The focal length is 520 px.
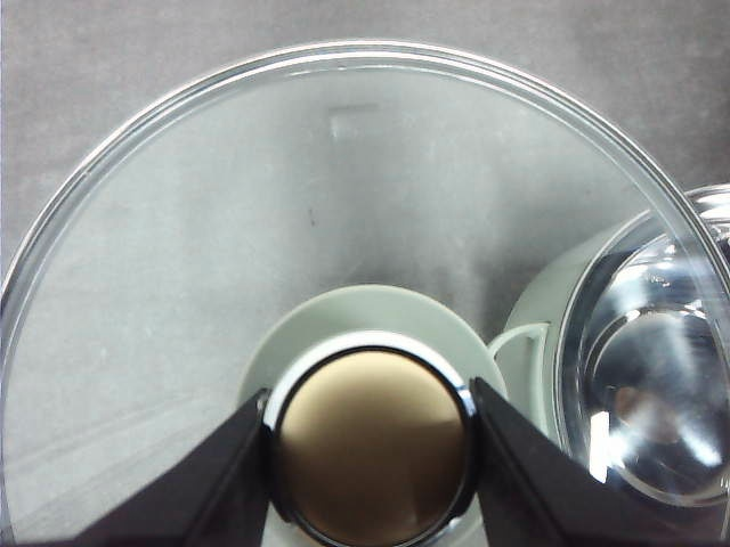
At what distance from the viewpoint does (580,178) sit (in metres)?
0.443

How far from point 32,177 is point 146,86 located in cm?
12.2

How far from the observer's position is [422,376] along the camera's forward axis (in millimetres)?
106

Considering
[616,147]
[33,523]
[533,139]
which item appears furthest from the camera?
[533,139]

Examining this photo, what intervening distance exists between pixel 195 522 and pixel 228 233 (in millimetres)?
372

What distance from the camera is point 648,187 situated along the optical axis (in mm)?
171

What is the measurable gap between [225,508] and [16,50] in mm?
541

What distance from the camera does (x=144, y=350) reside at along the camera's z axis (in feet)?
1.322

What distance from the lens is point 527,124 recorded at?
45.4 cm

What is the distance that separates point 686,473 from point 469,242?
0.218 m

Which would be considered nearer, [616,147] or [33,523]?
[616,147]

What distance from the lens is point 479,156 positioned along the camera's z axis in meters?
0.447

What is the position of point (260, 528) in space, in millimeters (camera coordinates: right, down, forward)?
(-24, 52, 106)

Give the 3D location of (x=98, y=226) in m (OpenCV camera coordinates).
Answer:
(-0.230, -0.038, 0.426)

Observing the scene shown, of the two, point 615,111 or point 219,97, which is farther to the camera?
point 615,111

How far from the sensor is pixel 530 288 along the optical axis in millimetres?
398

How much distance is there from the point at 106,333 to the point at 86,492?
11.6 cm

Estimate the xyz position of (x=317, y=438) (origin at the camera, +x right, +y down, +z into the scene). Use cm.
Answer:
(-1.2, 3.3, 10.3)

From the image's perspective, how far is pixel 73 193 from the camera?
0.162 meters

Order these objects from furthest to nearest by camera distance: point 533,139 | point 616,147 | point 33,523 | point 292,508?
point 533,139, point 33,523, point 616,147, point 292,508

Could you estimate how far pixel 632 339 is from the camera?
0.336m

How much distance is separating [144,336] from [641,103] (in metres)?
0.463
